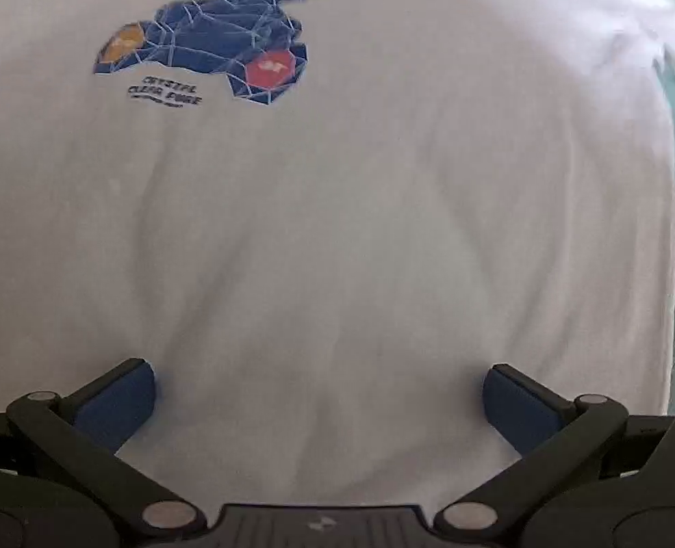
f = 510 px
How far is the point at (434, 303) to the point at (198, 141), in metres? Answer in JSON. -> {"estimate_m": 0.105}
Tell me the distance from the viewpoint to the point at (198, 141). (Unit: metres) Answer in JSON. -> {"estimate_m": 0.182}
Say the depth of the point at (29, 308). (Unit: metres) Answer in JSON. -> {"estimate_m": 0.144}
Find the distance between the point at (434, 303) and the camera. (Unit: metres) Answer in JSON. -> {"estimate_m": 0.152}
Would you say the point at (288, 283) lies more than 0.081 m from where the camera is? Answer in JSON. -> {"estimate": true}
